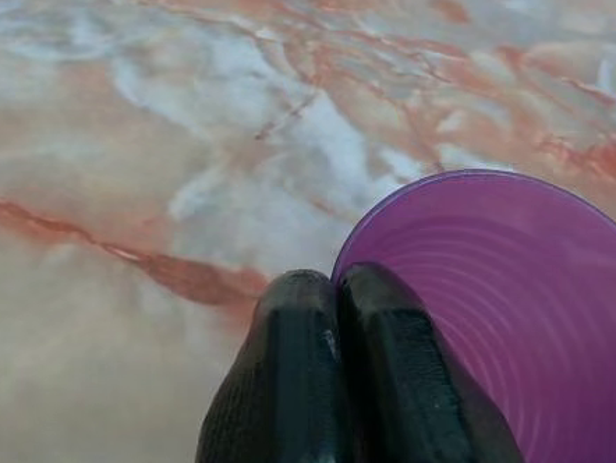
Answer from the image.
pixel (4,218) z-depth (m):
0.205
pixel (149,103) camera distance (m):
0.251
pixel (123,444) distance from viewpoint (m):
0.166
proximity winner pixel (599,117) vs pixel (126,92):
pixel (126,92)
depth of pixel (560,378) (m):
0.139
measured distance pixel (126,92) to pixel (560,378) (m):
0.207
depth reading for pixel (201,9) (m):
0.298
